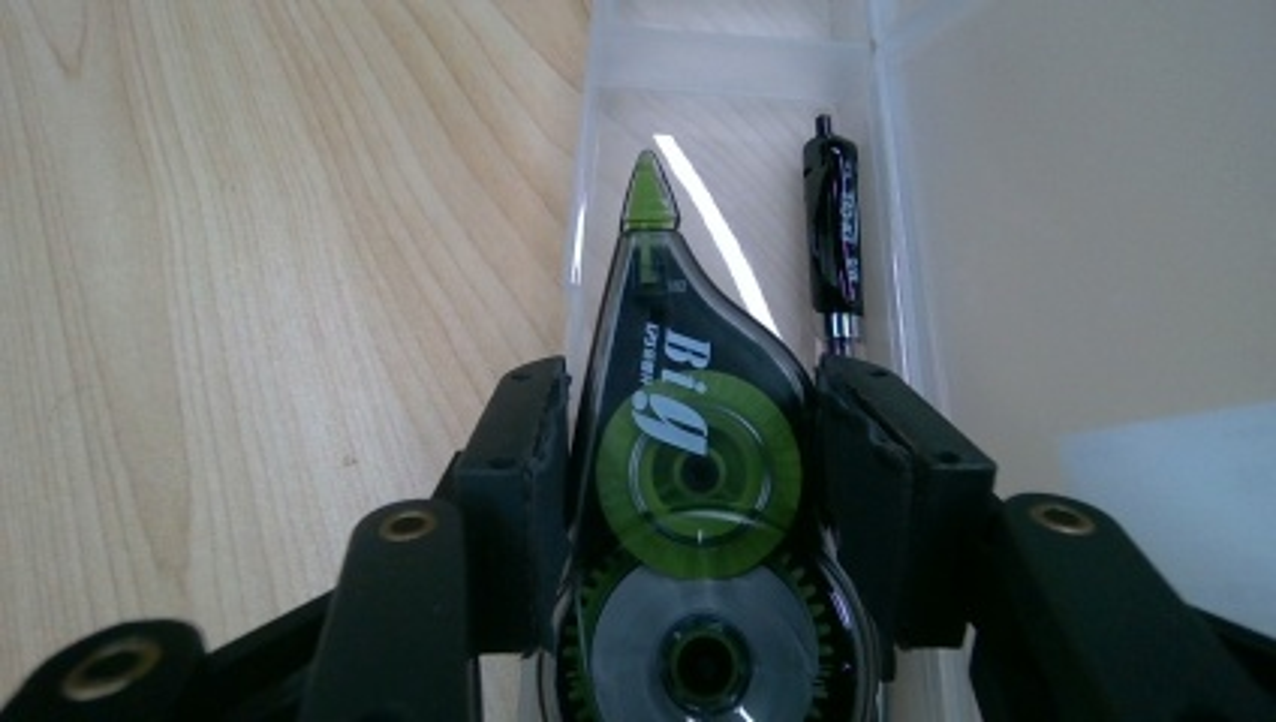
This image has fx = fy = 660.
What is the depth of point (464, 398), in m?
0.147
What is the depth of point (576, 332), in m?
0.153
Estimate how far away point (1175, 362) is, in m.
0.157
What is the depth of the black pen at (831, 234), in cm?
15.5
